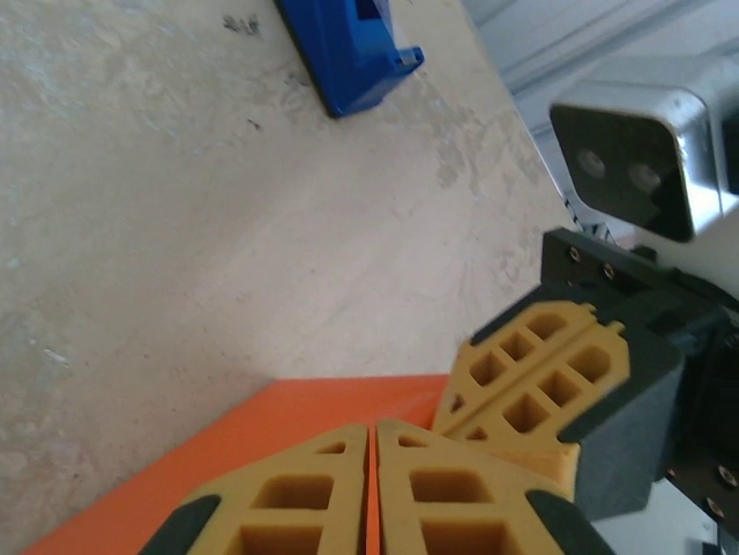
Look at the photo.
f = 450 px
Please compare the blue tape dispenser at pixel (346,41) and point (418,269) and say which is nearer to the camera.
blue tape dispenser at pixel (346,41)
